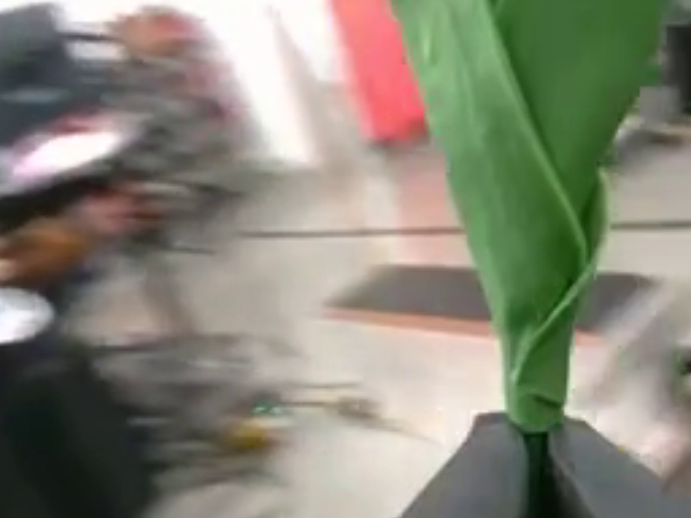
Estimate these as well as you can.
The depth of the stem at (527, 265) is 11 cm.
A straight line from point (398, 244) to the stem at (527, 265) would be 422 cm long.
Measured from the camera, the farther of point (398, 244) and point (279, 114) is point (279, 114).
